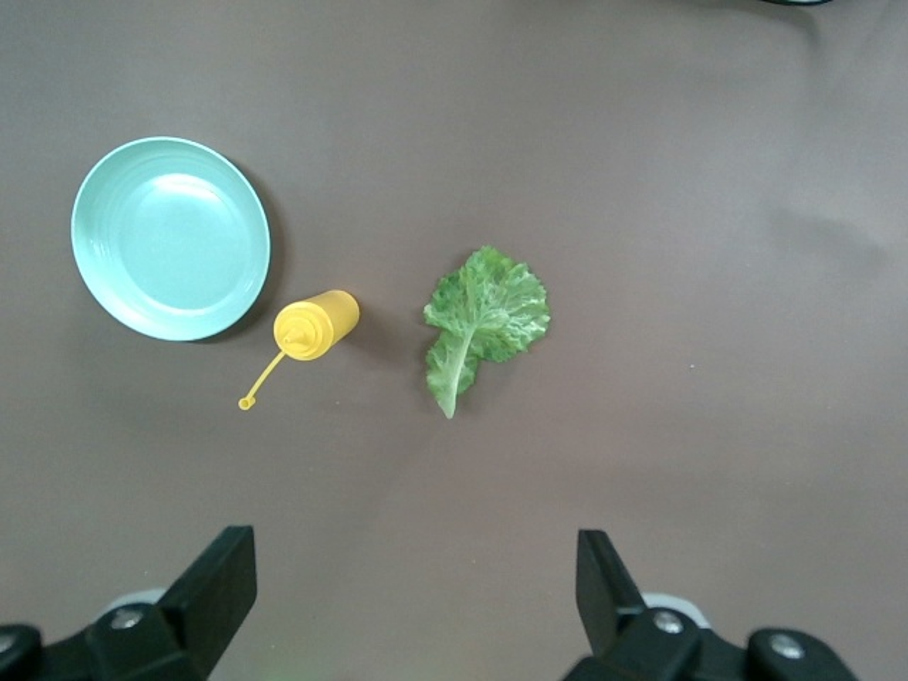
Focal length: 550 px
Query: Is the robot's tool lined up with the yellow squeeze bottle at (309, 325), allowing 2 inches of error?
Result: nope
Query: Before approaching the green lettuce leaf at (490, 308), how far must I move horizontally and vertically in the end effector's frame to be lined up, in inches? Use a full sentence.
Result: To line the gripper up with the green lettuce leaf at (490, 308) in its own frame, it should move 1.9 inches right and 1.9 inches up.
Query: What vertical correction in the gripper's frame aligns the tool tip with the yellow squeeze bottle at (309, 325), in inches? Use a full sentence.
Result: The up/down offset of the yellow squeeze bottle at (309, 325) from the tool axis, in the gripper's frame, is 1.7 inches up.
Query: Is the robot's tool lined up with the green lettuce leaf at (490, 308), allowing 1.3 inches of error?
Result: nope
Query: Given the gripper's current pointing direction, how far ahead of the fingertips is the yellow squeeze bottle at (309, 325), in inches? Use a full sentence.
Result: Depth-wise, along the approach, the yellow squeeze bottle at (309, 325) lies in front of the fingers by 10.7 inches.
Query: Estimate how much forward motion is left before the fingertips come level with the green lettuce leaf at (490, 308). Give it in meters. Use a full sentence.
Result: The forward distance from the fingertips along the gripper's pointing direction to the green lettuce leaf at (490, 308) is 0.400 meters.
